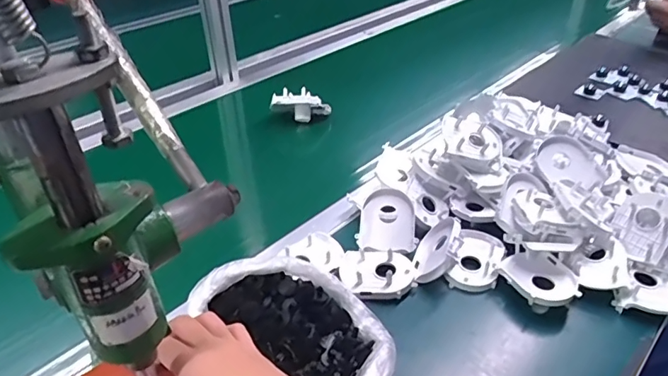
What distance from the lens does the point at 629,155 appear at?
672 millimetres

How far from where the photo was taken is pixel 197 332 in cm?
37.8

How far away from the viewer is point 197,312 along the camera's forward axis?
46.8cm

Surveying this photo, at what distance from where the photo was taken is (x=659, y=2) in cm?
95.1

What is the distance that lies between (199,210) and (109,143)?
9.0 cm

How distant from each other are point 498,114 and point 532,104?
0.102m

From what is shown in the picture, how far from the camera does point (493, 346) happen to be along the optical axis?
48.4 centimetres

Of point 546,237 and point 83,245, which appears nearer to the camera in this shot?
point 83,245

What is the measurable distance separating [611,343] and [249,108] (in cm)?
76.8

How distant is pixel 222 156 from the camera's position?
1072 millimetres

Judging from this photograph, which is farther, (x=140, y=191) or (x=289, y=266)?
(x=289, y=266)

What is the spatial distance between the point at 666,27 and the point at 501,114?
51.3 cm

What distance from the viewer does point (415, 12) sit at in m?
1.244

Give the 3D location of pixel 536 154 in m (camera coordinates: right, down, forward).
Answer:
(0.258, -0.043, 0.623)

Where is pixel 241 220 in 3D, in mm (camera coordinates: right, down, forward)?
(-217, 75, 1145)

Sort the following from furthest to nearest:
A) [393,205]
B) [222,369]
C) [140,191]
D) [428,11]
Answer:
1. [428,11]
2. [393,205]
3. [222,369]
4. [140,191]

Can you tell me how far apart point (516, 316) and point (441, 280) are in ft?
0.284

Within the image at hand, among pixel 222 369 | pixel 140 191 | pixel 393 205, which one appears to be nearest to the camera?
pixel 140 191

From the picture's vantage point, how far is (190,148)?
1.059m

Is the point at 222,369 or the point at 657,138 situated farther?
the point at 657,138

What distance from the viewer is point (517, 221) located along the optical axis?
1.863 feet

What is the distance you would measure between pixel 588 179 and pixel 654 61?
0.462m

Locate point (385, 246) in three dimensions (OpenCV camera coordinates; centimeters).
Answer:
(6.1, 7.0, 58.5)
